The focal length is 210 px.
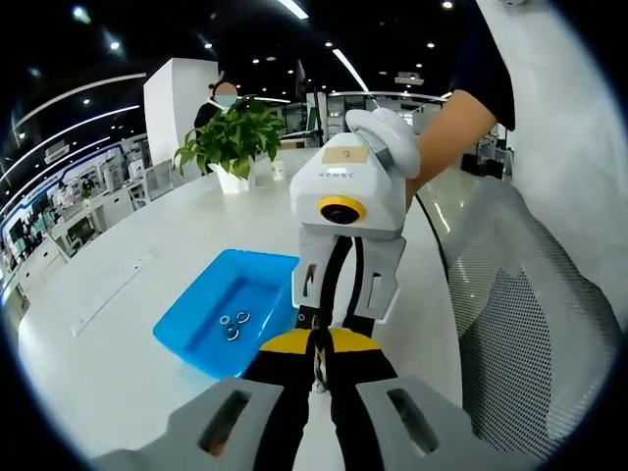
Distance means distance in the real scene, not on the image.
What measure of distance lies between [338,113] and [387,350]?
19.990 feet

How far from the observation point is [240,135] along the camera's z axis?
1.801 feet

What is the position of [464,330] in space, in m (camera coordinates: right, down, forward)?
(0.191, 0.122, 0.200)

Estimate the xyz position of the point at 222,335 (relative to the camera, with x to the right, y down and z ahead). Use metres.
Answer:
(-0.115, 0.118, 0.209)

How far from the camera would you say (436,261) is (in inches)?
11.82

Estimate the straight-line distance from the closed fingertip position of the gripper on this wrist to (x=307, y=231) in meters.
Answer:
0.08

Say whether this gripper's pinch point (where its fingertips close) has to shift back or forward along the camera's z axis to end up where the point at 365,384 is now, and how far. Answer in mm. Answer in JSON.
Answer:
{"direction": "back", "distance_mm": 61}

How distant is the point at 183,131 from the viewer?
2.32 metres

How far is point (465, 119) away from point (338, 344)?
0.862ft

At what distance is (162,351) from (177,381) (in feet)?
0.17

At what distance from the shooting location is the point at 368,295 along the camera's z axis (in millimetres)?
140

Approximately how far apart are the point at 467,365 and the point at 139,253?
0.68m

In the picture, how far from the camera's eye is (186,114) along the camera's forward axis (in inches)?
88.98

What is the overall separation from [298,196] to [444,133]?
187mm

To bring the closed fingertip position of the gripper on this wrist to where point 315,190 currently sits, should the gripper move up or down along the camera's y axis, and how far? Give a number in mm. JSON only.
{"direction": "up", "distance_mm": 83}

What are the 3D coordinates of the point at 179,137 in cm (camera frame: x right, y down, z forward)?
(-202.6, -143.9, 227.0)

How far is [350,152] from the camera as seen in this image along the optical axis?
107 mm

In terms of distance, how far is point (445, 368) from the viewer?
151 mm

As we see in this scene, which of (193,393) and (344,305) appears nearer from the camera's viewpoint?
(193,393)

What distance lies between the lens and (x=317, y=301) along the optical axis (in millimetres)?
150

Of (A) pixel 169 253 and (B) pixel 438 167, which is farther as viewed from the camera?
(A) pixel 169 253

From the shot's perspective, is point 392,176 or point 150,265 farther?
point 150,265

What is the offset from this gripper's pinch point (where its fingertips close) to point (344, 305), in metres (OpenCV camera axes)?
(0.030, 0.028, 0.132)

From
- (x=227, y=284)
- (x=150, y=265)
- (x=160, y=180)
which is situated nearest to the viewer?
(x=227, y=284)

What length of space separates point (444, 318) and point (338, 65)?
533.6 centimetres

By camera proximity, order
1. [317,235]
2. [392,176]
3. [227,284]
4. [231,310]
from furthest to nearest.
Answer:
[227,284], [231,310], [317,235], [392,176]

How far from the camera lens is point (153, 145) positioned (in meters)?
2.42
